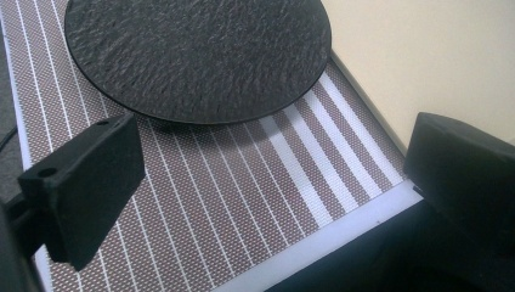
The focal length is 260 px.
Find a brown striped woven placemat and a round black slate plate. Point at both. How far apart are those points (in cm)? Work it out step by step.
Brown striped woven placemat: at (242, 200), depth ≈ 17.5 cm
Round black slate plate: at (193, 55), depth ≈ 20.6 cm
Gap across the image ≈ 11.4 cm
Depth gap = 20.6 - 17.5 = 3.1 cm
Total distance = √(gap across the image² + depth gap²) = √(11.4² + 3.1²) = 11.8 cm
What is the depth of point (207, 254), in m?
0.158
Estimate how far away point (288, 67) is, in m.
0.206
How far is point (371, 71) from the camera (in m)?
0.236
